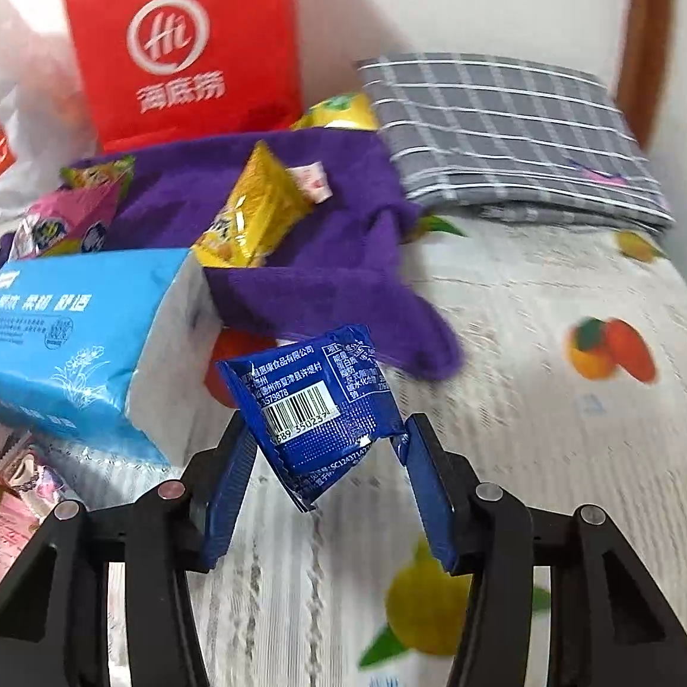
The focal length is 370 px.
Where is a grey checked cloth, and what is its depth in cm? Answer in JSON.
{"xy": [519, 139], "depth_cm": 29.1}
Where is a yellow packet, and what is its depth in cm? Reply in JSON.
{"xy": [265, 203], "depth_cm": 21.1}
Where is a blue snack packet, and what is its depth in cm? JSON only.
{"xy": [315, 401], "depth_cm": 11.5}
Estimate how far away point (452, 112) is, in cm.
29.9
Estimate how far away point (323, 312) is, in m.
0.178
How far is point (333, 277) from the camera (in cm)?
17.3
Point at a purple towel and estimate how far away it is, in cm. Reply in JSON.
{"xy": [331, 273], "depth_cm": 17.3}
